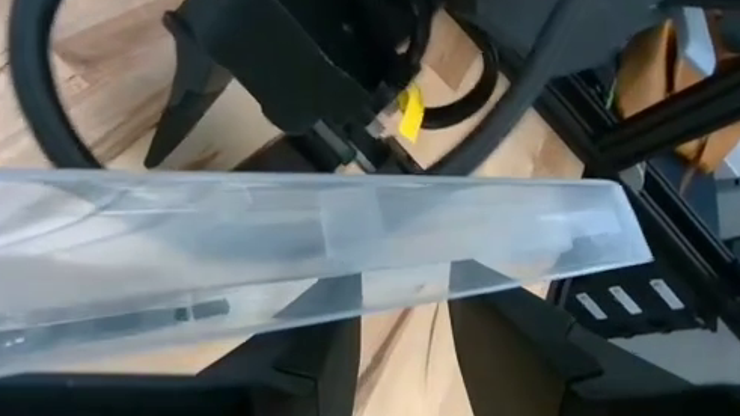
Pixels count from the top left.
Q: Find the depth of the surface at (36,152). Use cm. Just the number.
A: 21.4
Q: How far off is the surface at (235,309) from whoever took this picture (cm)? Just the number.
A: 7.2
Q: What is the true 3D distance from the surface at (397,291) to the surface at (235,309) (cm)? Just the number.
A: 2.7
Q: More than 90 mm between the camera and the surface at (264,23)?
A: Yes.
